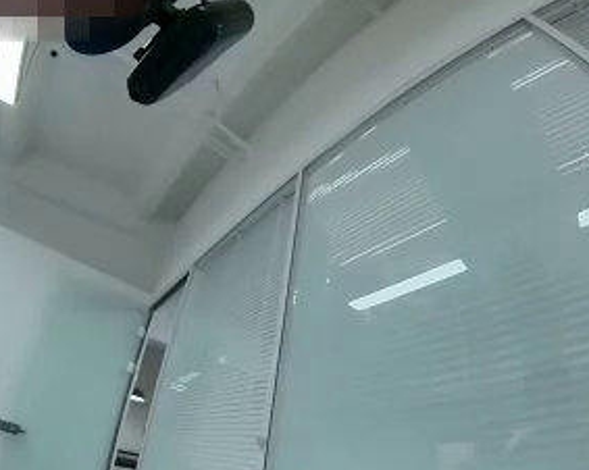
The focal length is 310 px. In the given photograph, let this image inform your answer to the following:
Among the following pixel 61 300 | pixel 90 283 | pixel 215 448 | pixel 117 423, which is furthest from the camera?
pixel 90 283

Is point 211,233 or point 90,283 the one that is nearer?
point 211,233

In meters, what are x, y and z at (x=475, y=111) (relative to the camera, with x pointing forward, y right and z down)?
(0.860, 0.508, -0.375)

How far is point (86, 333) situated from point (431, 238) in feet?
8.486

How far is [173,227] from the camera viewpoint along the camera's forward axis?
331.7 centimetres

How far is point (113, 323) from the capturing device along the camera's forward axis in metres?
2.362

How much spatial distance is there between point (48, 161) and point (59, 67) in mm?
1013

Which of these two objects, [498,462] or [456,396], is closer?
[498,462]

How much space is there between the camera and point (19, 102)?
217.8cm

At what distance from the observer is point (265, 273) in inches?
50.16

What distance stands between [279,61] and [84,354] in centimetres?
265.6

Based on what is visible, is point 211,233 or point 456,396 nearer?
point 456,396

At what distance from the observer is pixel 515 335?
46.5cm

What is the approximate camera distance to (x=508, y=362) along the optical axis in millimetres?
446

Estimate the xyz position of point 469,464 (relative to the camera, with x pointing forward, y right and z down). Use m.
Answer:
(0.384, 0.297, 0.353)

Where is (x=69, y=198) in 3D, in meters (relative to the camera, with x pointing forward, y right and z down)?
(2.712, -2.126, -0.460)

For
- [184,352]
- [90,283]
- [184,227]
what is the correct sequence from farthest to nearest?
[184,227]
[90,283]
[184,352]

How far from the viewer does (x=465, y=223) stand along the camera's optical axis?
68.4 centimetres

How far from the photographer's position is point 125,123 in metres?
2.602

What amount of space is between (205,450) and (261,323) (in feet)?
1.701

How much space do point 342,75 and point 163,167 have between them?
174.7cm

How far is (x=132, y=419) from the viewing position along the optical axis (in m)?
2.002

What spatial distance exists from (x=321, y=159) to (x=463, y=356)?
1094 millimetres
